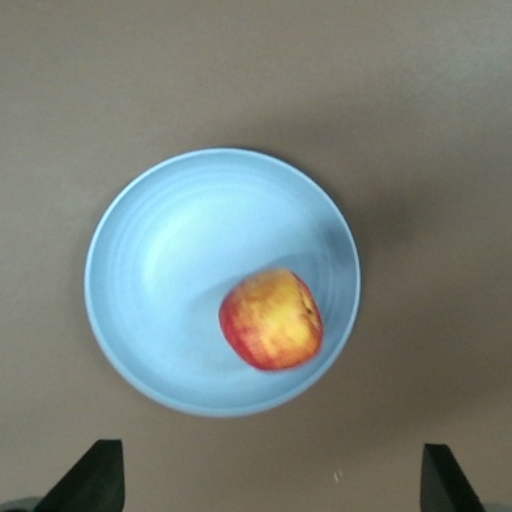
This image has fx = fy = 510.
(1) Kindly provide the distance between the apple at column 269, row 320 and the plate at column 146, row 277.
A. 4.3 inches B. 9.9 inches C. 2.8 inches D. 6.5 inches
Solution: A.
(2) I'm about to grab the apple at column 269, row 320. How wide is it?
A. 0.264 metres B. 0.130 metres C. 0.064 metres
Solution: C.
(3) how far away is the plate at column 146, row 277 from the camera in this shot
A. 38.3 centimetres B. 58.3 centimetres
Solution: A.
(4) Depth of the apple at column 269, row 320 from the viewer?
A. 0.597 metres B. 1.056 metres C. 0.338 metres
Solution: C.
